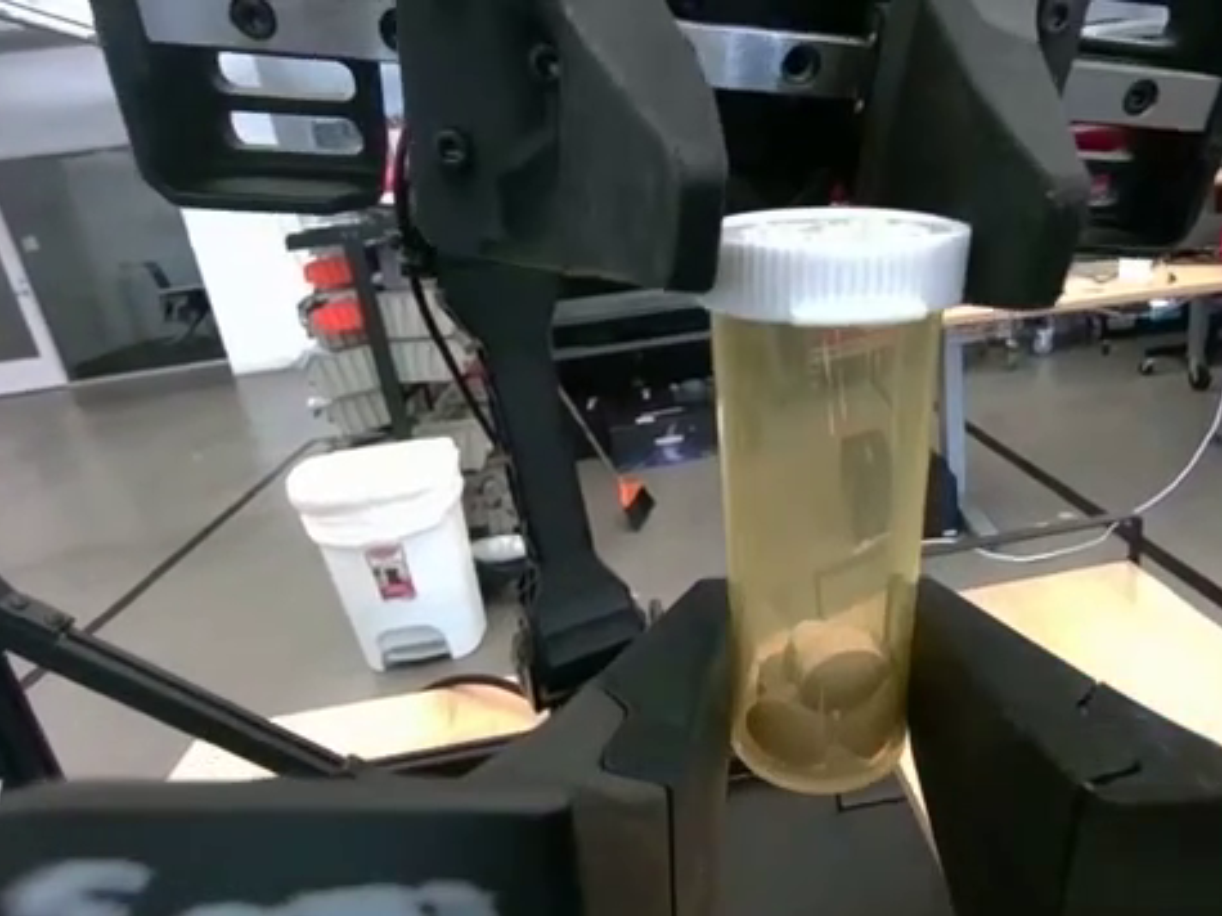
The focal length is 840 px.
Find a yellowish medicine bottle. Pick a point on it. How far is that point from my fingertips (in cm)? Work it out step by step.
Where the fingertips would meet: at (810, 610), depth ≈ 10.9 cm
Yellowish medicine bottle: at (829, 490), depth ≈ 8.4 cm
Ahead = object depth − fingertip depth = 8.4 − 10.9 = -2.5 cm
Right of the fingertips ≈ 0.0 cm
Down from the fingertips ≈ -1.6 cm
Straight-line distance = √(ahead² + right² + down²) = √((-2.5)² + 0.0² + (-1.6)²) = 3.0 cm
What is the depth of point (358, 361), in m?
2.395
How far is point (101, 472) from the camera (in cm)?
448.0
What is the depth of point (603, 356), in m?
3.834
